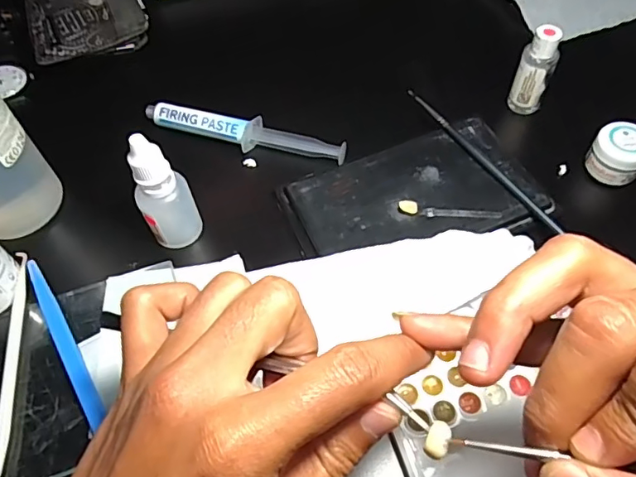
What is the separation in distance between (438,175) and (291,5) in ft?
0.922

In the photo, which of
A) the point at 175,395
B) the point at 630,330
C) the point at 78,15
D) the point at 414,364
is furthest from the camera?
the point at 78,15

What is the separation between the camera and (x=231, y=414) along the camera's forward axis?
152 mm

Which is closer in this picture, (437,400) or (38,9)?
(437,400)

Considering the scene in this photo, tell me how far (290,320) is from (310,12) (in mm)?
418

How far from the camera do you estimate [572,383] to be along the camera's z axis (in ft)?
0.469

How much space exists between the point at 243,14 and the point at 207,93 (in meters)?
0.083

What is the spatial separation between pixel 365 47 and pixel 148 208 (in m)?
0.324

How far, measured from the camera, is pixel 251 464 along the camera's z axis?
5.80 inches

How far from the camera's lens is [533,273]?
152 millimetres

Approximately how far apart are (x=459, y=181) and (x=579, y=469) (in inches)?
8.39

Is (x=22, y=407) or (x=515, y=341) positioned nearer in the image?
(x=515, y=341)

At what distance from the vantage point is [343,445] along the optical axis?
0.570 ft

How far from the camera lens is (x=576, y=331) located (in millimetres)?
145

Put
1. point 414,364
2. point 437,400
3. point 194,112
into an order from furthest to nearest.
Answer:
1. point 194,112
2. point 437,400
3. point 414,364

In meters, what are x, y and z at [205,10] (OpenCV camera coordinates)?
(-0.106, -0.215, 0.491)

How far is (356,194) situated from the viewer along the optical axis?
327mm

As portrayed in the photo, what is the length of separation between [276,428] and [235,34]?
445 millimetres

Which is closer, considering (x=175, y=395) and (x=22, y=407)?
(x=175, y=395)

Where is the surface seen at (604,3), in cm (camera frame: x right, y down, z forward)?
(23.7, -19.4, 42.9)

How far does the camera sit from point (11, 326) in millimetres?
292

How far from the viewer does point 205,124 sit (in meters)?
0.364

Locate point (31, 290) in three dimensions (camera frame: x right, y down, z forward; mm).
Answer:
(-169, 30, 307)
